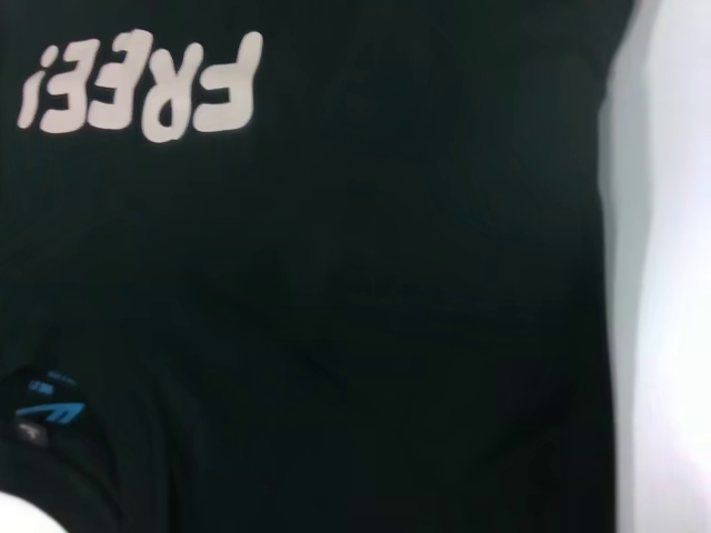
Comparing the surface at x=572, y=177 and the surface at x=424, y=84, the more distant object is the surface at x=424, y=84.
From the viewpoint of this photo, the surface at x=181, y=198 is 31 centimeters away.
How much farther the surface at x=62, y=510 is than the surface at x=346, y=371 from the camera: 5 centimeters.
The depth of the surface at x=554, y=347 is 22 centimeters.
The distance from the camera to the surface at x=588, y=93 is 23 centimeters.
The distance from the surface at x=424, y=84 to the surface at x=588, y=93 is 6 centimeters.
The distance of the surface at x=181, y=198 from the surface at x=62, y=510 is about 15 centimeters.
